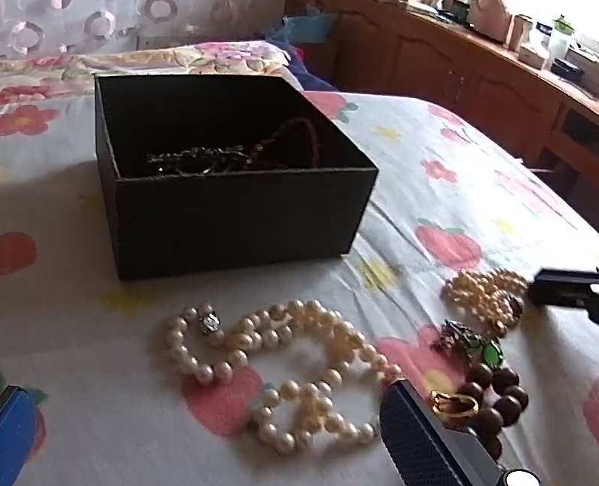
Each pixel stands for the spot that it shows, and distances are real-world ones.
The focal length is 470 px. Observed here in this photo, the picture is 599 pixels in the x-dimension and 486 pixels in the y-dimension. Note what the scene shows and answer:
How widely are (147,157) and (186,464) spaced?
0.191 meters

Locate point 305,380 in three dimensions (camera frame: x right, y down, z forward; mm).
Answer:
(4, 58, 191)

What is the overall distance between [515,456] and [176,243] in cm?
18.6

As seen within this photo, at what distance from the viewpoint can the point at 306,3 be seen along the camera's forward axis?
79.90 inches

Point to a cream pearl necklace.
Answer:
(486, 292)

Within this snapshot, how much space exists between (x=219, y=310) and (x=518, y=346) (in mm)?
167

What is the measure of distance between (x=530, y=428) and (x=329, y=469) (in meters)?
0.109

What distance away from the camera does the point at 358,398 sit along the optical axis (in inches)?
7.43

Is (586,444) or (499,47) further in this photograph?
(499,47)

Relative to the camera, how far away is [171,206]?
0.189 meters

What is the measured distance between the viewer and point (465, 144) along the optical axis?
460 millimetres

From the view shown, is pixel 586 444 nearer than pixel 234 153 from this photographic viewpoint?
Yes

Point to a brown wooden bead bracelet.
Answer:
(501,398)

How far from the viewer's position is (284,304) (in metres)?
0.222

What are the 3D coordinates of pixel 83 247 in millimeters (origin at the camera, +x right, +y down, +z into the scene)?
(-110, 2, 219)

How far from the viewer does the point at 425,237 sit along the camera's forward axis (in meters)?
0.298

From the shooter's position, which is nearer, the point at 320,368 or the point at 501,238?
the point at 320,368

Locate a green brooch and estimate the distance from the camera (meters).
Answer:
[482,349], 0.223 meters

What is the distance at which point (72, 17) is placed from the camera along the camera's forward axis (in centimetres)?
167.5

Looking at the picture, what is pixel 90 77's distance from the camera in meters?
1.072
